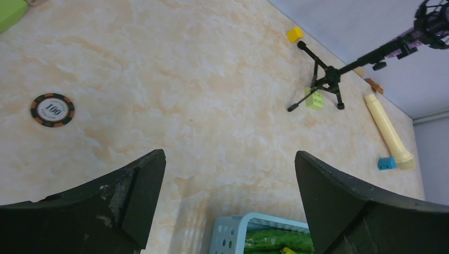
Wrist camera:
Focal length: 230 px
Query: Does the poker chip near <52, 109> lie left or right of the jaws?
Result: Left.
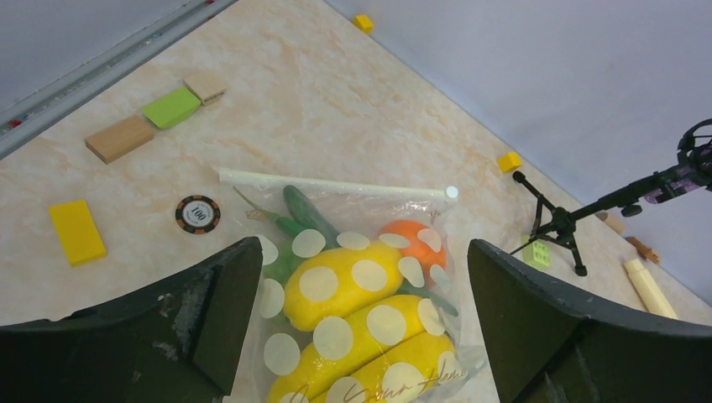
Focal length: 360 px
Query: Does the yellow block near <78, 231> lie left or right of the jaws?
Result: Left.
